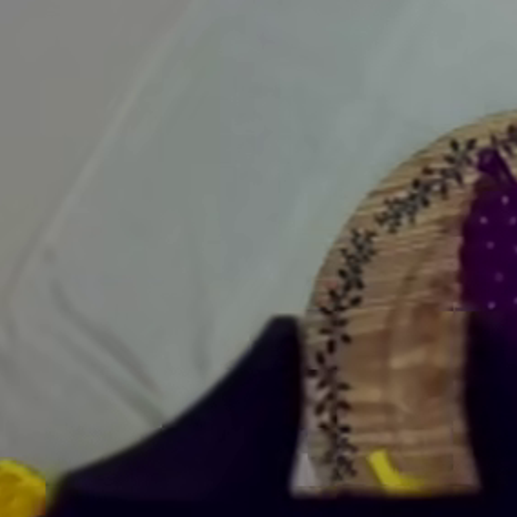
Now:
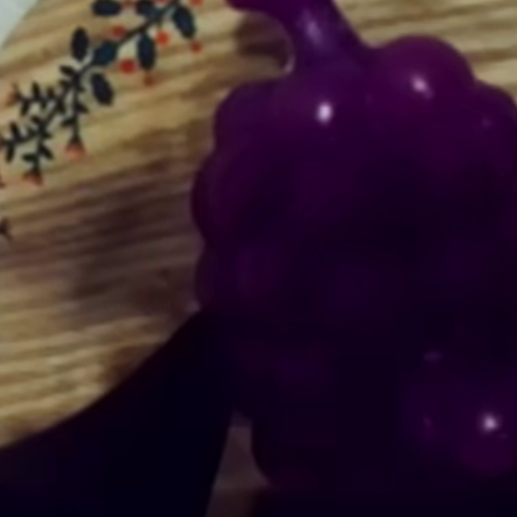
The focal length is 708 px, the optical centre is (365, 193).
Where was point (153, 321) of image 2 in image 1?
[435, 292]
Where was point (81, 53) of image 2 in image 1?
[416, 187]
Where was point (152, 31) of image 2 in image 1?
[446, 181]
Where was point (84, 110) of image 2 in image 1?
[416, 208]
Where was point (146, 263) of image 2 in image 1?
[436, 268]
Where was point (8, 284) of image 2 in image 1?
[373, 275]
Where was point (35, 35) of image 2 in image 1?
[397, 179]
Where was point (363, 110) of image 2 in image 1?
out of view
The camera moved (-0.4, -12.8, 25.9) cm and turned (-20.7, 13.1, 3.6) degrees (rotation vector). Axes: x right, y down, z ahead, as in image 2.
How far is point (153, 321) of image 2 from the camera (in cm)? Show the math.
Same point in image 1: (435, 292)
Lens distortion: too large to triangulate
Depth by eye ≈ 16.8 cm
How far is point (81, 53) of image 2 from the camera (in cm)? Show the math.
Same point in image 1: (416, 187)
Lens distortion: too large to triangulate
Depth by eye ≈ 15.9 cm
